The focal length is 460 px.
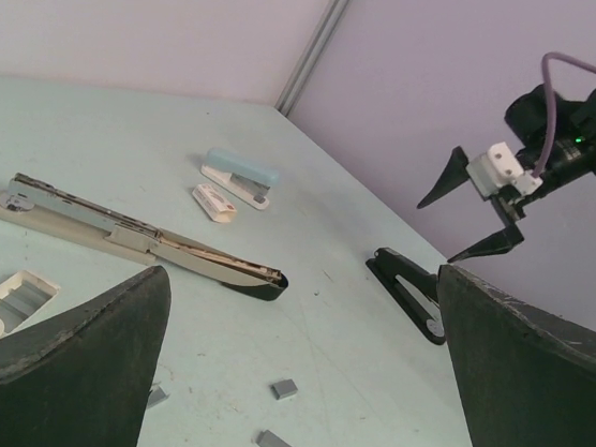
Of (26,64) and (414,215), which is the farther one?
(414,215)

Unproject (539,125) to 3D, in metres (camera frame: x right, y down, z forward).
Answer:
(0.293, -0.118, 0.548)

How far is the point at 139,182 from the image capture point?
55.6 cm

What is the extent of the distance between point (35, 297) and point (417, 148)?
710mm

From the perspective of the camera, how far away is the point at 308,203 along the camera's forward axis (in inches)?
28.80

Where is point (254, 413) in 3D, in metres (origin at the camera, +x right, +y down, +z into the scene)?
(-0.036, 0.157, 0.383)

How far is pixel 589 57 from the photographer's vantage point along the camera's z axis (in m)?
0.703

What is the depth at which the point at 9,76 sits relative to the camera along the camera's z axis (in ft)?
1.947

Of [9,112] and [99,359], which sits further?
[9,112]

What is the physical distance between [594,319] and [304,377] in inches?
22.77

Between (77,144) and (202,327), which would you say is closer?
(202,327)

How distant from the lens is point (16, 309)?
1.151ft

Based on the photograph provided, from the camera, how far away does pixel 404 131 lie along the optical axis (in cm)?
89.6

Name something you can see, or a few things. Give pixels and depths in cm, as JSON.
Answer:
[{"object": "short light-blue stapler", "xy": [241, 172], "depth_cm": 62.3}, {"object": "white ribbed tray", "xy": [10, 302], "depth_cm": 35.3}]

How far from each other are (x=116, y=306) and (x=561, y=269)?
0.825 m

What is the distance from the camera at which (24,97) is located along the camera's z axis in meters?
0.573

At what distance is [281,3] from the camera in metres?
0.831

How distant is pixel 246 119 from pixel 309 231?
319 mm
